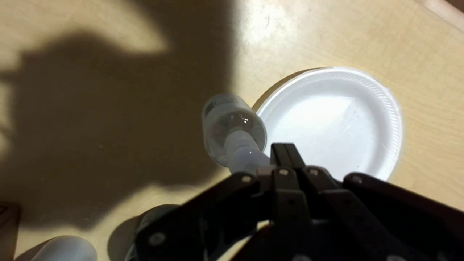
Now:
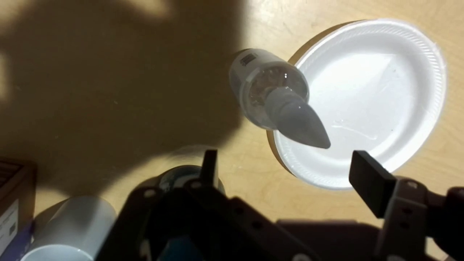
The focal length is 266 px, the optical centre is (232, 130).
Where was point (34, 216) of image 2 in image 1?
[14, 257]
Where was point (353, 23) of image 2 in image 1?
[311, 71]
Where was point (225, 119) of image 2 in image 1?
[201, 159]
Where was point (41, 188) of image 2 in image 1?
[24, 229]
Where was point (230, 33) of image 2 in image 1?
[203, 83]
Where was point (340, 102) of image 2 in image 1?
[308, 141]
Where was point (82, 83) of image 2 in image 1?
[68, 129]
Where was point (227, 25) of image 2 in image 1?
[200, 76]
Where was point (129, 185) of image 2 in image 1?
[111, 224]
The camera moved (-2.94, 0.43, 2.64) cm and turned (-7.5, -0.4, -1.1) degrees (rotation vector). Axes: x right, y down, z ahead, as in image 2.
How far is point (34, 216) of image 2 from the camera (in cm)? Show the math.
Same point in image 1: (14, 257)
Lens distortion: small
Corrected for the turn = (14, 257) rotated by (7.5, 0.4, 1.1) degrees = (26, 212)
Shift in x = 26 − 34 = -8 px, too small to triangulate
Estimated depth ≈ 33.3 cm
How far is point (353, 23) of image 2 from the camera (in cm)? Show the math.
Same point in image 1: (311, 71)
Lens distortion: small
Corrected for the turn = (311, 71) rotated by (7.5, 0.4, 1.1) degrees = (318, 35)
Shift in x = 318 − 353 = -35 px
Pixels from centre = 318 − 232 = 86 px
Depth = (focal length × move right − pixels from centre × move ahead) ÷ shift = (266 × (-2.94) − 86 × 2.64) ÷ (-35) = (-782.04 − 227.04) ÷ (-35) = -1009.08 ÷ (-35) = 28.8 cm
